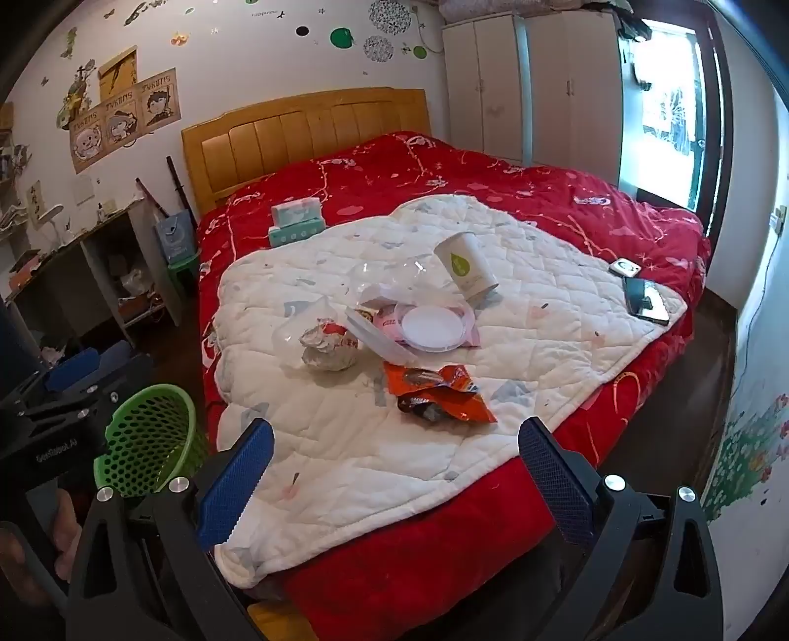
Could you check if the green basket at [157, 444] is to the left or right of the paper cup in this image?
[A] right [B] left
[B]
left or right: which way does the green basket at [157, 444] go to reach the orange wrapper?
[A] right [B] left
[A]
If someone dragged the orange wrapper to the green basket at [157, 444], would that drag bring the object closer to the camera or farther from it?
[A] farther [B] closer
[A]
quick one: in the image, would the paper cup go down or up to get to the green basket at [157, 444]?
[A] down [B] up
[A]
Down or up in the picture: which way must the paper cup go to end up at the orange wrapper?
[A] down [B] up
[A]
